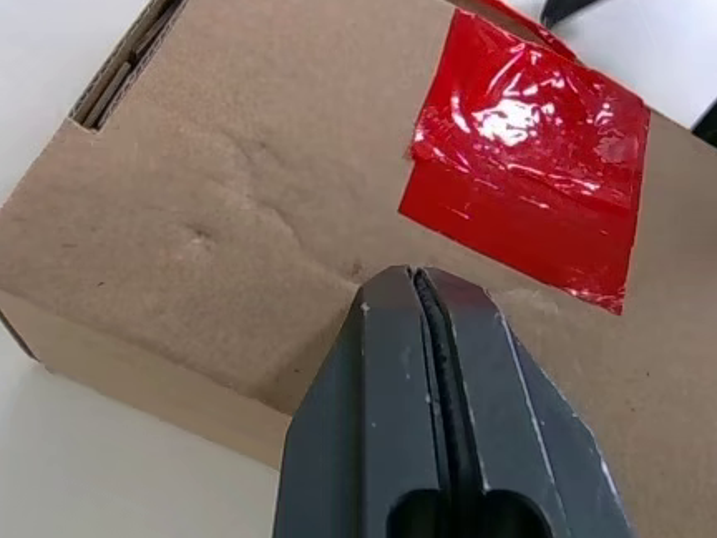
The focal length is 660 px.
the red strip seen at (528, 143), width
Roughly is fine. To fit around the red strip seen at (528, 143), the fingers should spread 5 cm.
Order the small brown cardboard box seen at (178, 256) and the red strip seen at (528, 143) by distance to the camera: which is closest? Between the small brown cardboard box seen at (178, 256) and the red strip seen at (528, 143), the lens is nearest to the small brown cardboard box.
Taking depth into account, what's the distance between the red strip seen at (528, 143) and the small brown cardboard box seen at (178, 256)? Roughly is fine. The vector from the red strip seen at (528, 143) to the small brown cardboard box seen at (178, 256) has a length of 7 cm.
